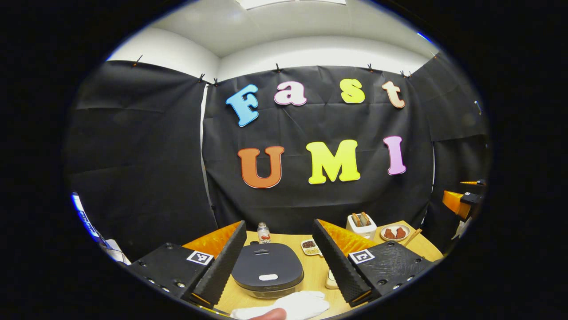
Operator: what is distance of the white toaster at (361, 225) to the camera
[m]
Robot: 0.502 metres.
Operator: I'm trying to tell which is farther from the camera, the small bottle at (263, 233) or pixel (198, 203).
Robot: Pixel (198, 203).
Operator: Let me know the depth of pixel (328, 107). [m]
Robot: 0.845 metres.
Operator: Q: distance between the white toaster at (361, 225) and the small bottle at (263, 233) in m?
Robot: 0.448 metres.
